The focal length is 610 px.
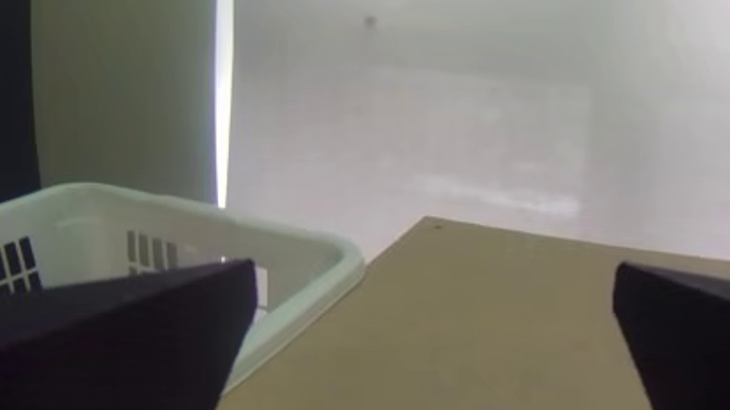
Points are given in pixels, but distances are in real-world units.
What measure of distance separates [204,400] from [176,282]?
2.1 cm

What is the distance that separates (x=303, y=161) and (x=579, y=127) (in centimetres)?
37.1

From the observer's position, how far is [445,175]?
73.7 centimetres

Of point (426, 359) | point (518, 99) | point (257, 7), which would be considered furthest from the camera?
point (257, 7)

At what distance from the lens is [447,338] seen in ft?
1.136

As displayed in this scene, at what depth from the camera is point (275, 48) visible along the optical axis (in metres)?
0.794

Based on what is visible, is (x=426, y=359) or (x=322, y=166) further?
(x=322, y=166)

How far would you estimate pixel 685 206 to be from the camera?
2.031 feet

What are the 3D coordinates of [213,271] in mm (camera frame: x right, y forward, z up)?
(-24, 94, -11)

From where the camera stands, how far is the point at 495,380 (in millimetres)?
306

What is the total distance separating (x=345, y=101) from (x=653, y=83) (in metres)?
0.379

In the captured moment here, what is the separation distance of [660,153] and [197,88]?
2.128 ft

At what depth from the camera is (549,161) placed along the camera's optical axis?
67.4cm

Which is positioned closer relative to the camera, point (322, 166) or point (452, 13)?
point (452, 13)

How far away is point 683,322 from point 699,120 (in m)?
0.604

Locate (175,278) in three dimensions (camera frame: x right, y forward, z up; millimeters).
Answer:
(-28, 85, -11)

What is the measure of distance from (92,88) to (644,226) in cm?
91.6

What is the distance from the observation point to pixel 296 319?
355mm

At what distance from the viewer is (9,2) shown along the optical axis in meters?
0.993

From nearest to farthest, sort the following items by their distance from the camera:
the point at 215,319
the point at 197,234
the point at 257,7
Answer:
the point at 215,319 < the point at 197,234 < the point at 257,7

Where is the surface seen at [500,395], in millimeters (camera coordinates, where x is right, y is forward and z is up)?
(67, 296, -99)

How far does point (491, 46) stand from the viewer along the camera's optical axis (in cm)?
66.3

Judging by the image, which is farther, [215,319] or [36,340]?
[215,319]
